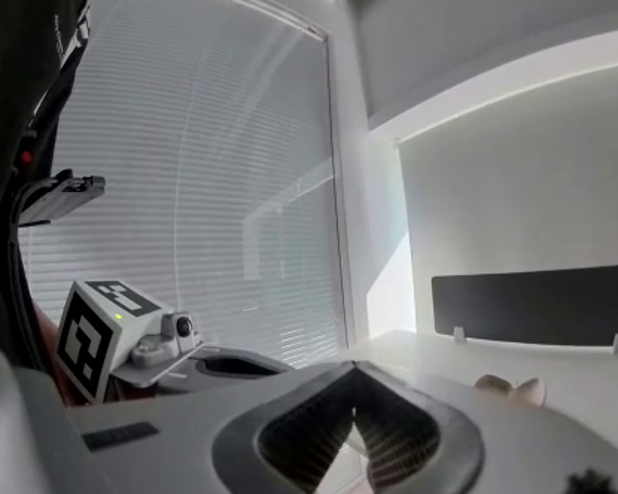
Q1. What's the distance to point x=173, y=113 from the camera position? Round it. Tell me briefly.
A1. Estimated at 65 centimeters.

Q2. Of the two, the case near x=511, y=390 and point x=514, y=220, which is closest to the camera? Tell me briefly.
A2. The case near x=511, y=390 is closest.

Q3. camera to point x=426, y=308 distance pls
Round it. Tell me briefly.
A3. I'd estimate 97 centimeters.

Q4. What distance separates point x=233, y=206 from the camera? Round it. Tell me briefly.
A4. It's 72 centimeters away.

